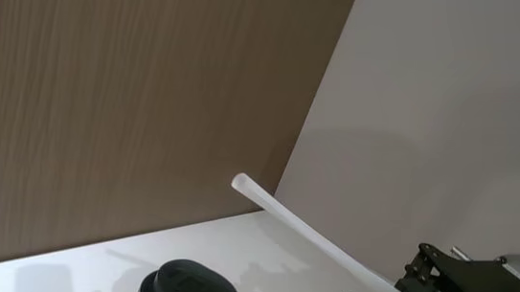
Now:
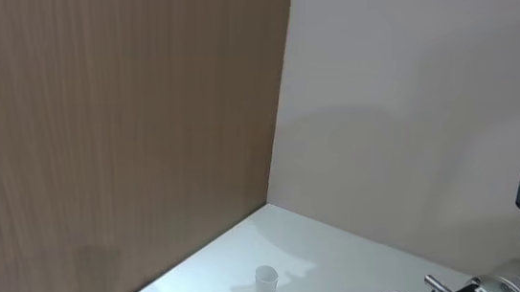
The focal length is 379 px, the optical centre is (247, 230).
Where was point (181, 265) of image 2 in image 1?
[181, 233]
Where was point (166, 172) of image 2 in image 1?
[194, 130]
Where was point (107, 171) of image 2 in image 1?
[144, 103]
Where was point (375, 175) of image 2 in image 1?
[385, 195]
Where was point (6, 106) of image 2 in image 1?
out of view
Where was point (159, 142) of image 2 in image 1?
[197, 95]
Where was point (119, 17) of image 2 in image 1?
out of view
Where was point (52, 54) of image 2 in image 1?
out of view
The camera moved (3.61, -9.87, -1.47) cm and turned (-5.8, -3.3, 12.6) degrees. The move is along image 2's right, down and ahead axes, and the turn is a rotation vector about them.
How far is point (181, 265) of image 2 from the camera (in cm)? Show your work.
Same point in image 1: (181, 233)
Lens distortion: small
Corrected for the turn = (181, 233) rotated by (5.8, 3.3, -12.6) degrees = (201, 207)
Shift in y = 207 - 265 = -58 px
Pixels from centre = 207 - 230 = -23 px
Depth = (focal length * move down - pixels from centre * move ahead) / shift = (379 * (-9.87) - (-23) * (-1.47)) / (-58) = (-3740.73 - 33.81) / (-58) = -3774.54 / (-58) = 65.1 cm
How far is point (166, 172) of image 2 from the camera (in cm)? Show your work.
Same point in image 1: (194, 130)
Lens distortion: small
Corrected for the turn = (194, 130) rotated by (5.8, 3.3, -12.6) degrees = (189, 101)
Shift in y = 101 - 172 = -71 px
Pixels from centre = 101 - 230 = -129 px
Depth = (focal length * move down - pixels from centre * move ahead) / shift = (379 * (-9.87) - (-129) * (-1.47)) / (-71) = (-3740.73 - 189.63) / (-71) = -3930.36 / (-71) = 55.4 cm
